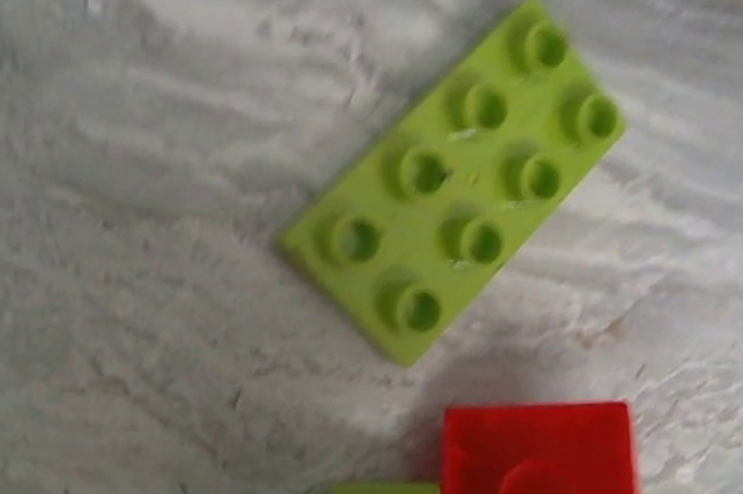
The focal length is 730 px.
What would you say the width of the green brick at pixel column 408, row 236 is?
1.2in

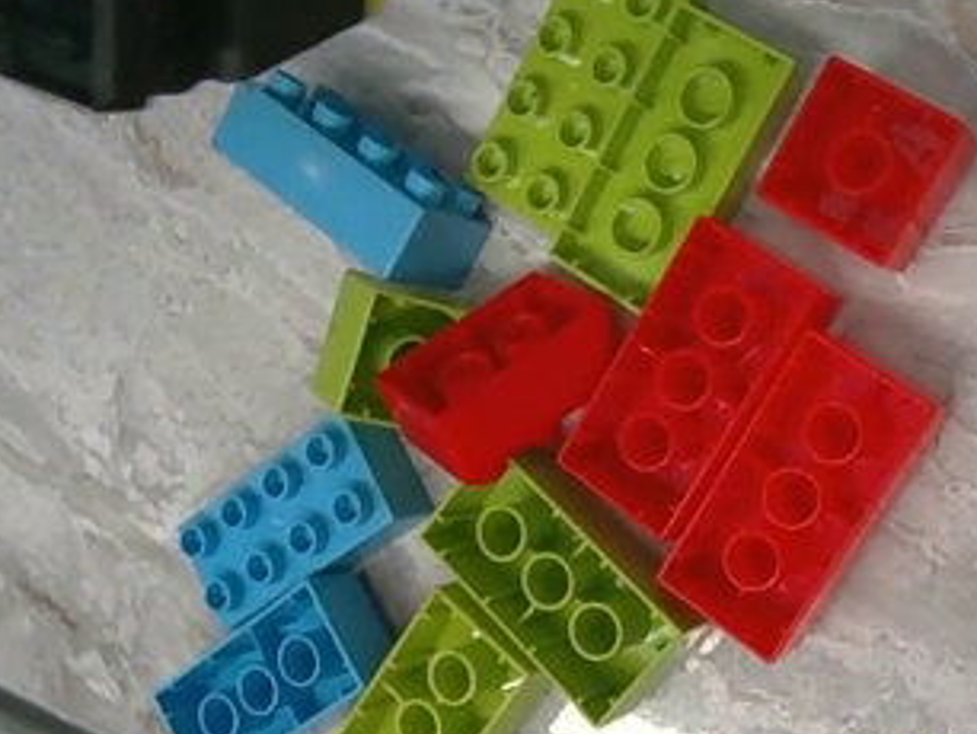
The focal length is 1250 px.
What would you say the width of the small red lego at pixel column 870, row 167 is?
1.4in

